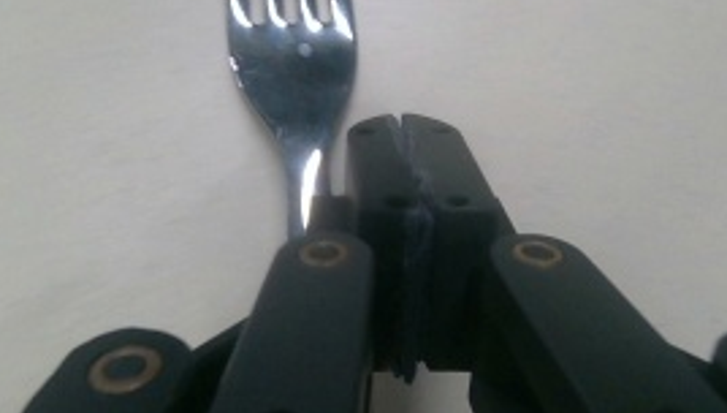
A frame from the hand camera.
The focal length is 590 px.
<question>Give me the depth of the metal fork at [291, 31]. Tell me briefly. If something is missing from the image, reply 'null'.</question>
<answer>The distance between the lens and the metal fork at [291, 31] is 12 cm.</answer>
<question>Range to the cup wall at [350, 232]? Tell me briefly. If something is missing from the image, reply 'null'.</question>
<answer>null</answer>
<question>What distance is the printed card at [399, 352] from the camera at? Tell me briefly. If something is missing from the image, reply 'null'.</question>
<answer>null</answer>
